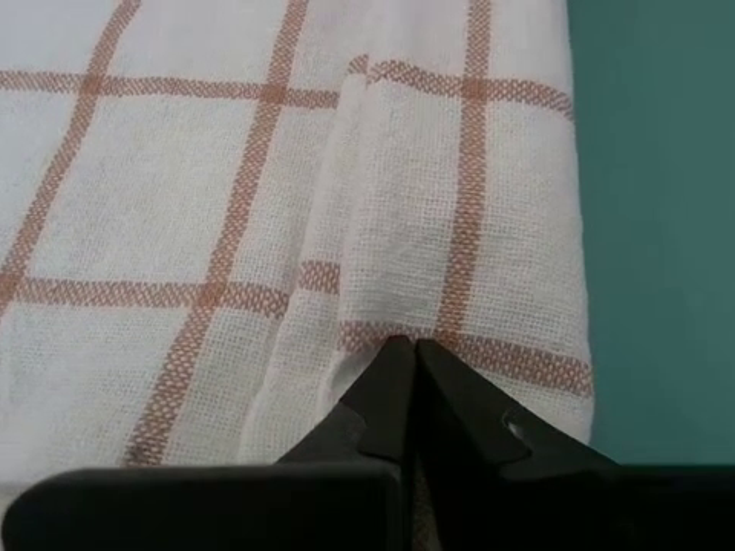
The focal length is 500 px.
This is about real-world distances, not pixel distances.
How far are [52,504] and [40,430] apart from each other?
0.326ft

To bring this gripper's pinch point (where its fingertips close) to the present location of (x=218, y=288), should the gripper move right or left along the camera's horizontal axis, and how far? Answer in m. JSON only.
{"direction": "left", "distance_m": 0.048}

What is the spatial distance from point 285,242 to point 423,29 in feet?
0.223

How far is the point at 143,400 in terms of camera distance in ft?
0.381

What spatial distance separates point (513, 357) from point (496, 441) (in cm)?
4.2

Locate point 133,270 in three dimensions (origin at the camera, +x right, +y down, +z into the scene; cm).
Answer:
(-6.2, -0.1, 13.1)

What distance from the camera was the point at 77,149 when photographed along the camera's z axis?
144 mm

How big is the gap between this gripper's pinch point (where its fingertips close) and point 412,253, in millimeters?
25

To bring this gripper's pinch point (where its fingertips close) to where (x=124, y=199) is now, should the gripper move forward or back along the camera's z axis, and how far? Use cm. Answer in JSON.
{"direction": "forward", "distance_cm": 2.8}

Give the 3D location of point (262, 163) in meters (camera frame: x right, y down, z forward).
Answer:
(-0.029, -0.031, 0.137)

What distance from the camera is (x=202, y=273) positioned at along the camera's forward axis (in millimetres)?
127

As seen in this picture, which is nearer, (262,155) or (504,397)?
(504,397)

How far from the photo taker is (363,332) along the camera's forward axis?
106mm

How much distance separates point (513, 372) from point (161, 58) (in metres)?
0.136

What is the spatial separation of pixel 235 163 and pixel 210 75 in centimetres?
3.1

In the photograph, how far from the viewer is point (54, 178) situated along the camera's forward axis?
0.142 m

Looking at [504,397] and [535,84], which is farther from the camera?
[535,84]

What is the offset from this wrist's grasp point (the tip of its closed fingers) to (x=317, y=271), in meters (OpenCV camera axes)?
(-0.022, -0.021, 0.009)

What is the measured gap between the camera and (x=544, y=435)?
6.5cm

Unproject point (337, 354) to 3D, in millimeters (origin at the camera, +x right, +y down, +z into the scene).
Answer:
(-6, 17, 107)

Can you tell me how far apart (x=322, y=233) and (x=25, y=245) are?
85 millimetres

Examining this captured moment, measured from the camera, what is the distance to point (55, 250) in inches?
5.31

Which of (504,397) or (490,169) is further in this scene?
(490,169)

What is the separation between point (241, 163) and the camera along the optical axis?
13.8 cm

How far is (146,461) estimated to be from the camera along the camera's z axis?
112 mm
